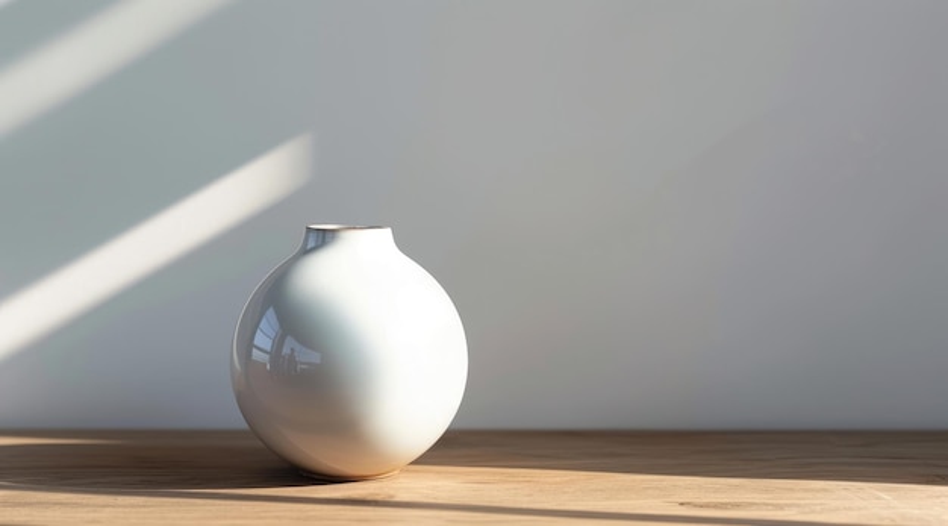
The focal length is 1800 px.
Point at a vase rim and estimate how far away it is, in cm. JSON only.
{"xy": [344, 226], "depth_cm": 167.6}
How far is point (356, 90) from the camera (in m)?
1.772
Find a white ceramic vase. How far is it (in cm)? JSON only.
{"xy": [349, 355], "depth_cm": 148.3}
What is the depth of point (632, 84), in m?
1.784
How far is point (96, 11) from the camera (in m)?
1.760
